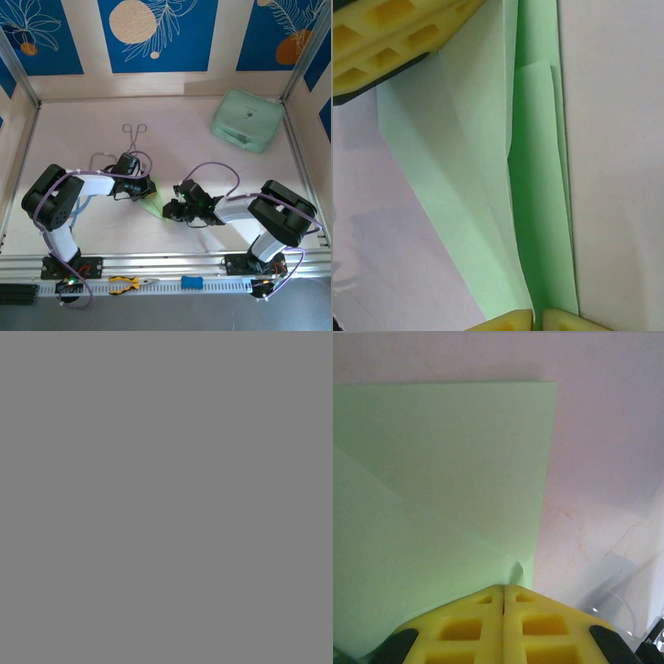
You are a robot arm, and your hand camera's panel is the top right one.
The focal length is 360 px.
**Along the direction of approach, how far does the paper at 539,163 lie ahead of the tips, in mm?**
approximately 10 mm

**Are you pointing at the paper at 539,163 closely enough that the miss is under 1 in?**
no

